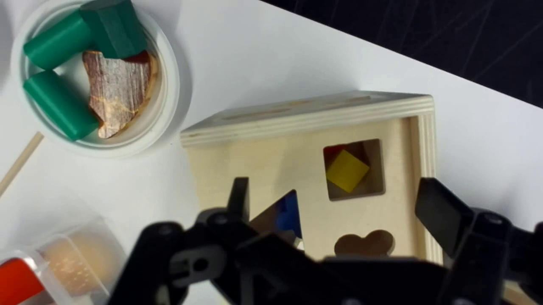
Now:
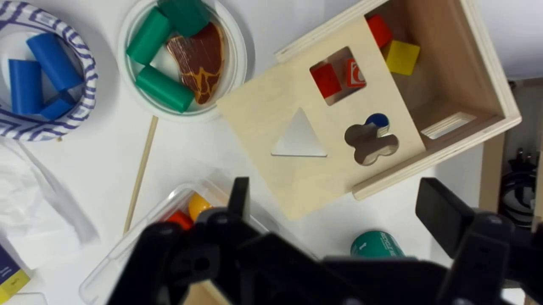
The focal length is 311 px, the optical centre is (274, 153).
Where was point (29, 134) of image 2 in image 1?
out of view
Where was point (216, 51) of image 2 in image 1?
[143, 86]
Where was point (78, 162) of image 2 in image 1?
out of view
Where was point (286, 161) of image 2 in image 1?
hidden
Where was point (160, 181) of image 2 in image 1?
[22, 210]
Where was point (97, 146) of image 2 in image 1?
out of view
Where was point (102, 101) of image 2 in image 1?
out of view
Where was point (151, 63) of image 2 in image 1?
[55, 70]
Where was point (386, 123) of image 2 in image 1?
hidden
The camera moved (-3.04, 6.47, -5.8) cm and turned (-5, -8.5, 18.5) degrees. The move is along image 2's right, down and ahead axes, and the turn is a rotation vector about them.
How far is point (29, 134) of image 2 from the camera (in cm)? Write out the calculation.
Same point in image 1: out of view, so can't triangulate
Depth by eye ≈ 36.6 cm
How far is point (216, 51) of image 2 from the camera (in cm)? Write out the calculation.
Same point in image 1: (143, 86)
Lens distortion: small
Corrected for the turn = (143, 86) rotated by (5, 8.5, -18.5) degrees = (174, 98)
Parallax in y = 98 - 51 = 47 px
Pixels from centre = 98 - 153 = -55 px
Depth = (focal length * move down - pixels from centre * move ahead) / parallax = (311 * 6.47 - (-55) * (-5.8)) / 47 = (2012.17 - 319) / 47 = 1693.17 / 47 = 36.0 cm
